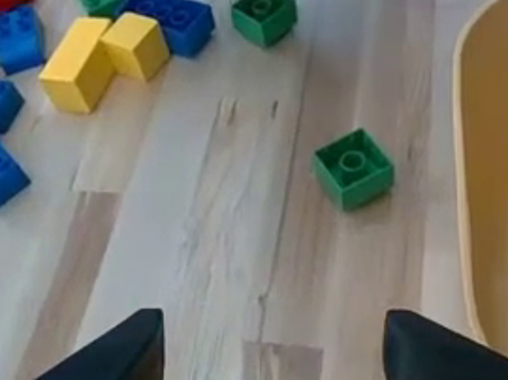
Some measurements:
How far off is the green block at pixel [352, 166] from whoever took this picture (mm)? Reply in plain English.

The green block at pixel [352, 166] sits 329 millimeters from the camera.

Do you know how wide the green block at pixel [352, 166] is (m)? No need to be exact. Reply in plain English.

For the green block at pixel [352, 166], the width is 0.04 meters.

